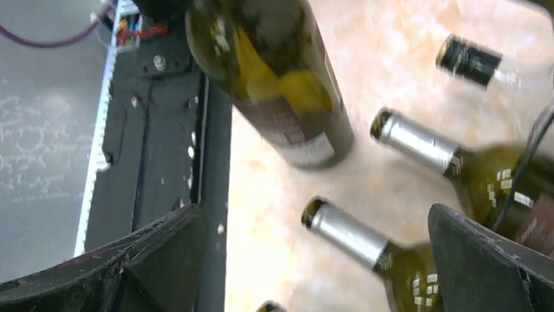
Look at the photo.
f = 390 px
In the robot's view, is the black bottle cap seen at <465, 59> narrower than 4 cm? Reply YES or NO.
YES
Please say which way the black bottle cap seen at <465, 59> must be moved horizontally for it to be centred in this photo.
left
